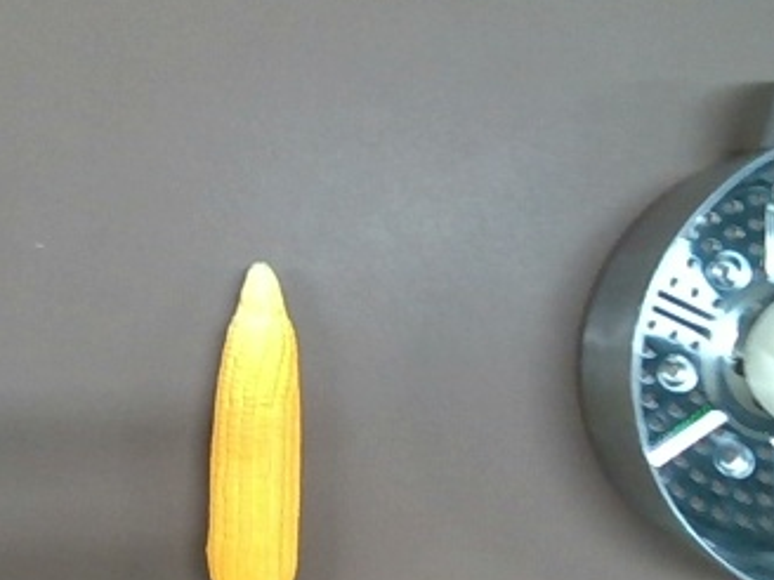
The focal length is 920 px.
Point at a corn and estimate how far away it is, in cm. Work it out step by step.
Pixel: (253, 444)
Opposite edges: (210, 456), (300, 458)
Size in pixels = sqrt((300 - 210)^2 + (458 - 456)^2) = 90 px
Physical size ≈ 4.6 cm
Depth = focal length * physical size / size in pixels = 920 * 4.6 / 90 = 47.0 cm
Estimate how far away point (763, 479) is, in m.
0.514
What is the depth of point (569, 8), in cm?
48.5
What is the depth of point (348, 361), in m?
0.509
